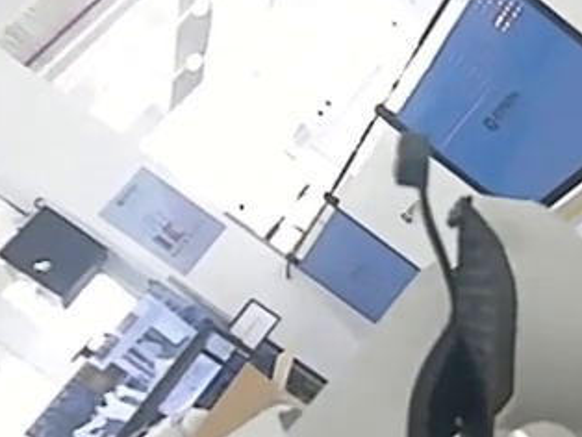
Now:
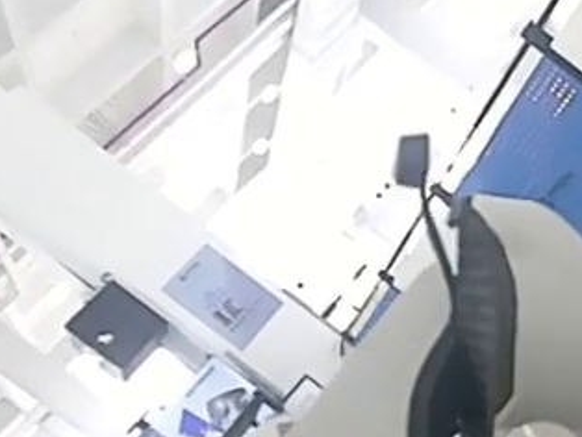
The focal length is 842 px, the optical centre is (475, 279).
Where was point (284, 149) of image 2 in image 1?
[219, 64]
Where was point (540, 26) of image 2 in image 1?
out of view
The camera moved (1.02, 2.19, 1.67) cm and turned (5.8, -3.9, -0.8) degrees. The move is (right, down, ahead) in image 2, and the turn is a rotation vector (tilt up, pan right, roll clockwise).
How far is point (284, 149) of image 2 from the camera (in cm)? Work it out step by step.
In image 1: (219, 64)
Lens distortion: small
With the camera's turn undone = (219, 64) rotated by (-5.8, 3.9, 0.8) degrees = (287, 153)
Shift in y = 153 − 149 = 4 px, too small to triangulate
Estimated depth ≈ 833.9 cm
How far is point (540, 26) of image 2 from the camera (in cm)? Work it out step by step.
In image 1: out of view, so can't triangulate
Estimated depth ≈ 318.3 cm
